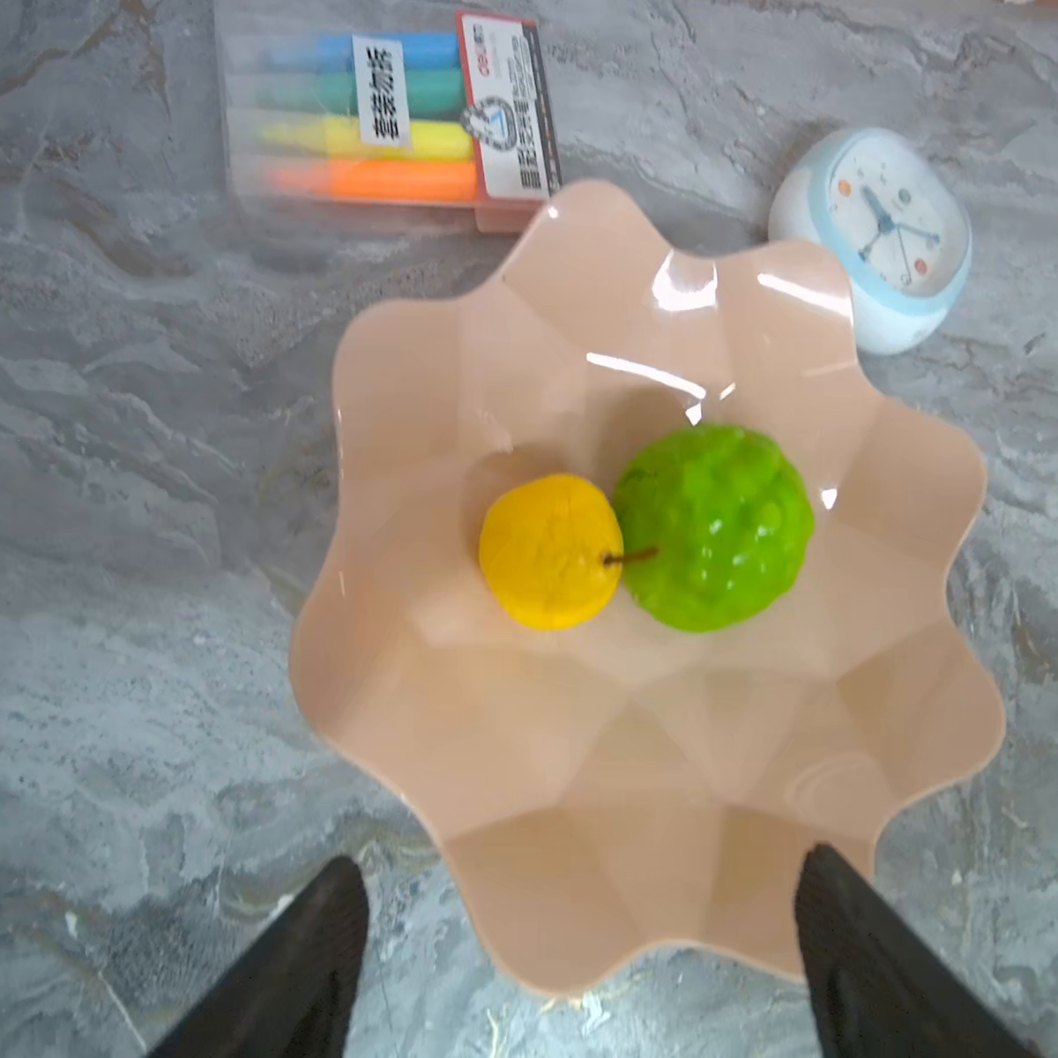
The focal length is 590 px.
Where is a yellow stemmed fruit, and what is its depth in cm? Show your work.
Position in the image: (550, 552)
Endpoints: (504, 494), (602, 607)
Size in the image = √((602 − 504)² + (607 − 494)²) = 150 px
Physical size ≈ 5.0 cm
Depth = focal length × physical size / size in the image = 590 × 5.0 / 150 = 19.7 cm
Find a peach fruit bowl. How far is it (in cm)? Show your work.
Position in the image: (666, 778)
Endpoints: (389, 789), (901, 404)
Size in the image = √((901 − 389)² + (789 − 404)²) = 641 px
Physical size ≈ 23.4 cm
Depth = focal length × physical size / size in the image = 590 × 23.4 / 641 = 21.5 cm
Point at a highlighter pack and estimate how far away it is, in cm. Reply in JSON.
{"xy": [393, 120], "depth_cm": 24.7}
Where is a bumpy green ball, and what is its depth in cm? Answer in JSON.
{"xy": [713, 527], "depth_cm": 19.8}
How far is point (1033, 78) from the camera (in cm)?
40.0
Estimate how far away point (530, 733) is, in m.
0.217
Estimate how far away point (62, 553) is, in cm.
20.6
